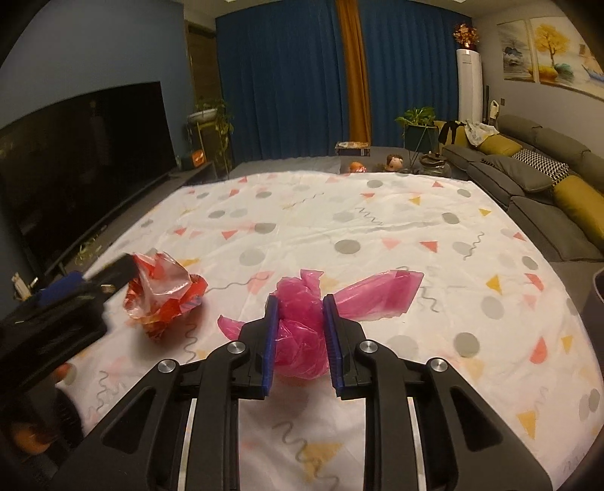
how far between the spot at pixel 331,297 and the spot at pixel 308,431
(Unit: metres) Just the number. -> 0.098
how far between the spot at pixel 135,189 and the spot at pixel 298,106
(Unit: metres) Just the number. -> 2.243
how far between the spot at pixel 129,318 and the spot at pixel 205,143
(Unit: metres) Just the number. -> 2.185
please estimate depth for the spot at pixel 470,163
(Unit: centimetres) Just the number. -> 144.3
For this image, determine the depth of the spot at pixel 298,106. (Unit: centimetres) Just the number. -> 263.4
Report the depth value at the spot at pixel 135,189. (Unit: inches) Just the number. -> 51.4
